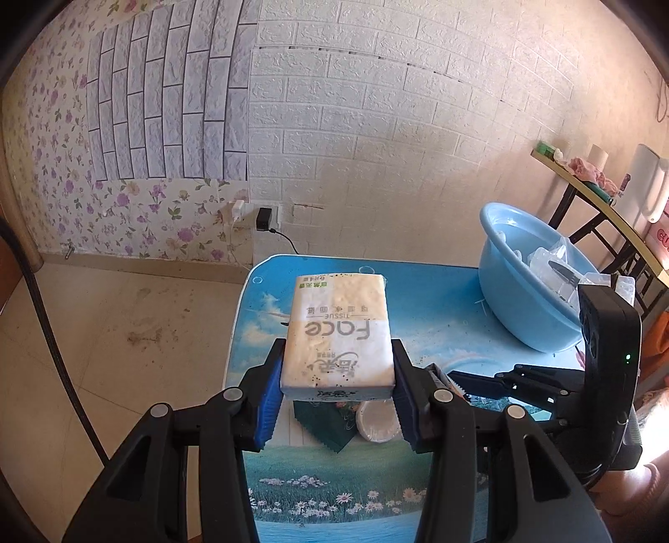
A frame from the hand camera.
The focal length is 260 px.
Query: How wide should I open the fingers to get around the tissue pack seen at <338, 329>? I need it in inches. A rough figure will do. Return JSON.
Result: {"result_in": 2}
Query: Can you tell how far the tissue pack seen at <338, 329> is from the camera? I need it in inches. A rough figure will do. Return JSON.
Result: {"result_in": 4}
